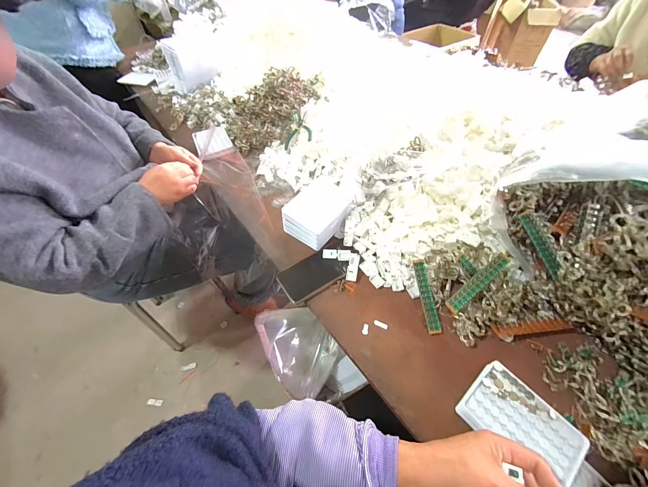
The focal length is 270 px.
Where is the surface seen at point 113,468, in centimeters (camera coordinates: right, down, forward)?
(-17.0, 18.2, 22.1)

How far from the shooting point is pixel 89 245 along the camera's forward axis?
501 mm

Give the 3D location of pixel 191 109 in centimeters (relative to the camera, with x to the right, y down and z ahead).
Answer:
(-43.9, -44.4, 90.3)

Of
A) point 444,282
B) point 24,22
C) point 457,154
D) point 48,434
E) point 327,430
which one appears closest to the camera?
point 327,430

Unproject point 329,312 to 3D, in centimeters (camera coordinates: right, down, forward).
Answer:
(0.9, 12.5, 49.4)

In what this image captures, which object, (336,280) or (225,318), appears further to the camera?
(225,318)

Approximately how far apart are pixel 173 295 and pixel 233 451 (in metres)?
1.277

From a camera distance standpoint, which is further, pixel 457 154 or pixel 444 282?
pixel 457 154

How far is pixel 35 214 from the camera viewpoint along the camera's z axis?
0.469 meters

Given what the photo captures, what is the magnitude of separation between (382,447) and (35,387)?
1.507m

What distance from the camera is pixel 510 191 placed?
48.7cm

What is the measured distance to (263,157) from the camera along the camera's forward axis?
0.761 metres

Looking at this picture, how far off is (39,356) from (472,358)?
1.704 meters

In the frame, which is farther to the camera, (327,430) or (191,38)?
(191,38)

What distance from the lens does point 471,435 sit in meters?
0.301

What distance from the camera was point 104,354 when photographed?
3.688ft

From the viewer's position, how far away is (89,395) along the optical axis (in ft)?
3.545

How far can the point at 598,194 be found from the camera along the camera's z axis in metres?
0.459

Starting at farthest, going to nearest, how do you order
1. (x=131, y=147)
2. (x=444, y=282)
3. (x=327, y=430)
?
(x=131, y=147)
(x=444, y=282)
(x=327, y=430)

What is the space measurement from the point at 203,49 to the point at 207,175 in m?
0.765

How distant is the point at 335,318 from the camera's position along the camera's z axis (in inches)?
19.15

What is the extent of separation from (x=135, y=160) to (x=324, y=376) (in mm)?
839

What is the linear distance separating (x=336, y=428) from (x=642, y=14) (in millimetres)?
1574
